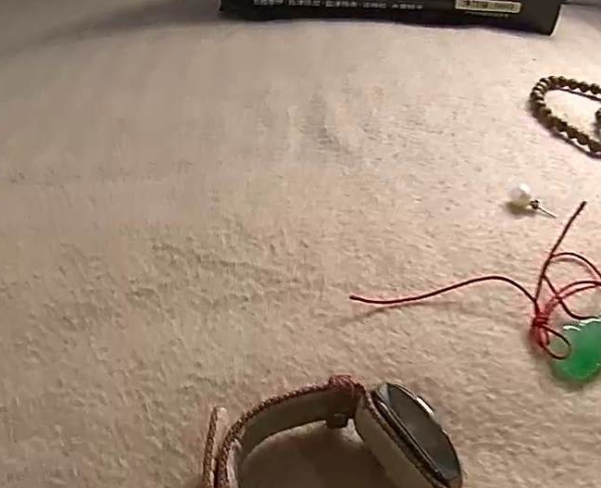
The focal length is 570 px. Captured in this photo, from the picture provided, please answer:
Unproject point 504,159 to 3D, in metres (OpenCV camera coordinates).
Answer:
(0.086, -0.039, 0.233)

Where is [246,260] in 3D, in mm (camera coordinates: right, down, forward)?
(-18, 5, 188)

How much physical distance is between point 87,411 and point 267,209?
96 mm

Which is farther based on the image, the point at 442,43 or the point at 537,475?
the point at 442,43

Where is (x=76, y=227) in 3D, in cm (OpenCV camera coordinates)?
(-8.4, -0.9, 20.4)

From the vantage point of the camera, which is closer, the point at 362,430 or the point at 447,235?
the point at 362,430

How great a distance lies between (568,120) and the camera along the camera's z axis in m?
0.26

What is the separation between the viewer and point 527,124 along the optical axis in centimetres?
25.7

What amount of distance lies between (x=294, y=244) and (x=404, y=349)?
5.5 centimetres

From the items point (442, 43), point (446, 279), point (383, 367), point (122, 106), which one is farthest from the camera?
point (442, 43)

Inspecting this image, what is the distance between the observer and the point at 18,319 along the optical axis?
172 mm

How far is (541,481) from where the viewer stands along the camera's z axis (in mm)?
128

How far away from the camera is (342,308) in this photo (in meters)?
0.17

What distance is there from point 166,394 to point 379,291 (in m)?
0.07

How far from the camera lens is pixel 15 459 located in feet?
0.44

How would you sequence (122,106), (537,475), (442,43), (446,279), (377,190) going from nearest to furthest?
(537,475)
(446,279)
(377,190)
(122,106)
(442,43)

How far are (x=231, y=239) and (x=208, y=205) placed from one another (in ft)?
0.07

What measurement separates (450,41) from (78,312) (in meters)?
0.28

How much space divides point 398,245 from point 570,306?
61 mm

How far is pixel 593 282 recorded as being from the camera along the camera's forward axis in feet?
0.59

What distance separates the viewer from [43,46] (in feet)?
1.16

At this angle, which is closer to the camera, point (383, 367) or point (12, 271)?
point (383, 367)

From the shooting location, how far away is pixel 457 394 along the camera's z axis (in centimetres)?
14.9
